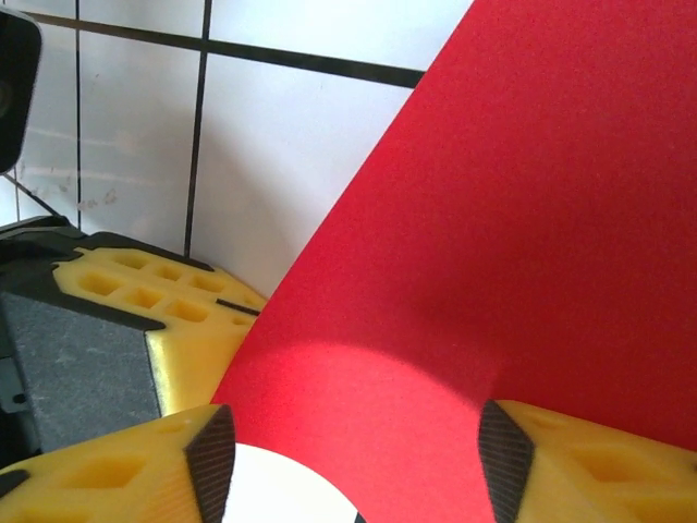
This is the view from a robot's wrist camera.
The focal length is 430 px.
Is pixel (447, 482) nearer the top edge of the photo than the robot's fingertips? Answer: No.
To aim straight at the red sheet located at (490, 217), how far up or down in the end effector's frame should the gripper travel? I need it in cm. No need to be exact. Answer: Should be 4 centimeters up.
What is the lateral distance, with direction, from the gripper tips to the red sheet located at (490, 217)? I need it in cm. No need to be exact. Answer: 3 centimeters to the right, roughly.
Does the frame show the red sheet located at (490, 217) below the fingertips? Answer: No.
